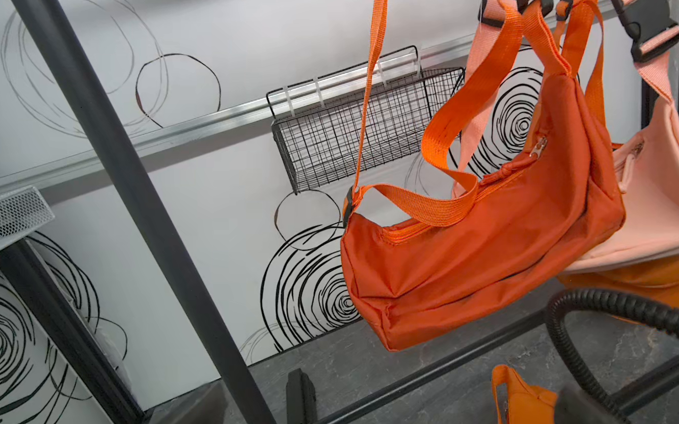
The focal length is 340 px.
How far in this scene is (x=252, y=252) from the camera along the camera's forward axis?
681 millimetres

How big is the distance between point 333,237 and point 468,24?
0.46m

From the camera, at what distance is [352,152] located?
0.63 m

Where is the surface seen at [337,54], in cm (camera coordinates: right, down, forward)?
(0.1, -25.3, 58.3)

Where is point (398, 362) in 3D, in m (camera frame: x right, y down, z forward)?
(0.101, 0.232, 0.561)

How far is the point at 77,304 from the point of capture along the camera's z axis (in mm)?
670

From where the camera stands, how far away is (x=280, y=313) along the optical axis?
0.72m

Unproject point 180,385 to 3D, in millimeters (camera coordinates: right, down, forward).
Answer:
(-301, 316, 727)

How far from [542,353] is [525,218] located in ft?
1.00

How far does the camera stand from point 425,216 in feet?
1.02

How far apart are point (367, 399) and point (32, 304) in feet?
1.75

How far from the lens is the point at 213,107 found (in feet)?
1.94

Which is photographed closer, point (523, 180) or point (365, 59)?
point (523, 180)

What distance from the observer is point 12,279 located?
0.59m

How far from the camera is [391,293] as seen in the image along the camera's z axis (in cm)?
31.2

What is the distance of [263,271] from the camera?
0.69 m

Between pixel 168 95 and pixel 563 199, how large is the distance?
575mm

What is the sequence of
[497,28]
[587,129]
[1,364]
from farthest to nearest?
[1,364], [497,28], [587,129]

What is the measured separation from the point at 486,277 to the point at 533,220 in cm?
6.1

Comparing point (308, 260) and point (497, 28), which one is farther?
point (308, 260)

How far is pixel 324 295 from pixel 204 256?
0.24 m

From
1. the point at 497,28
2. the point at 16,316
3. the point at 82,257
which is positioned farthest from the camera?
the point at 82,257

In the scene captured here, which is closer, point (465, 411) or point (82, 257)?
point (465, 411)
